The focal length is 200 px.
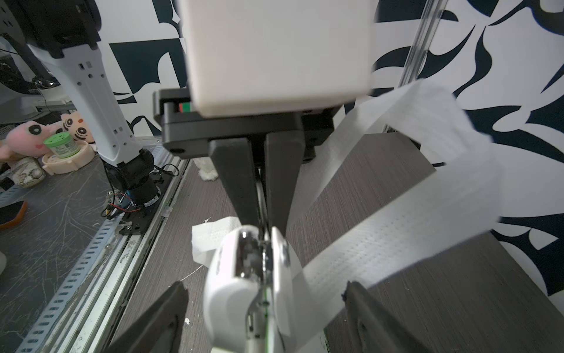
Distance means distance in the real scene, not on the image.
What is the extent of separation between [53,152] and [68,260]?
41.0 cm

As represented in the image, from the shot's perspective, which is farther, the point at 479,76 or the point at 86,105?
the point at 479,76

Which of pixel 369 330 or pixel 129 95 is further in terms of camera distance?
pixel 129 95

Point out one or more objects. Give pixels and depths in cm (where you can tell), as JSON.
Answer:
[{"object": "white loop handle", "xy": [397, 229]}, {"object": "stapler", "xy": [244, 275]}, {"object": "green-lidded jar", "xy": [60, 146], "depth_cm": 60.7}]

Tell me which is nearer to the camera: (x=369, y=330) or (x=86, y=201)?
(x=369, y=330)

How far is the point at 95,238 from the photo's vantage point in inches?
17.52

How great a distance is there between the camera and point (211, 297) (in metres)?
0.065

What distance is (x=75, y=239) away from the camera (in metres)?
0.449

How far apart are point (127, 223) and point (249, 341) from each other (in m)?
0.504

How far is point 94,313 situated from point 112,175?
0.237 meters

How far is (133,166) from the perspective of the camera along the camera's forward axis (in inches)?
16.55

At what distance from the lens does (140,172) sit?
0.439 metres

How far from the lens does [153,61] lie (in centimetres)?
60.5

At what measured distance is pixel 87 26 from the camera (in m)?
0.274

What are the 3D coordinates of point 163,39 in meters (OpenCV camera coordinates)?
(-0.311, -0.372, 0.569)

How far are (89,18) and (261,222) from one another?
1.232ft

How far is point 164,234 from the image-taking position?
17.79 inches

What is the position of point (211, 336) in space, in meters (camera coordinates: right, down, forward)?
(-0.023, 0.056, 0.075)
